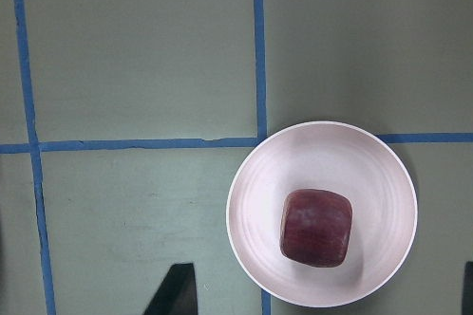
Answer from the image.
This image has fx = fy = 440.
Q: lateral offset of the plate at pixel (340, 158) from the end effector's fingertips. Answer in cm. Number only. Use signs: + is right.
=> 2.8
How far should the end effector advance along its axis to be level with the plate at pixel (340, 158)? Answer in cm. Number only.
=> 30.9
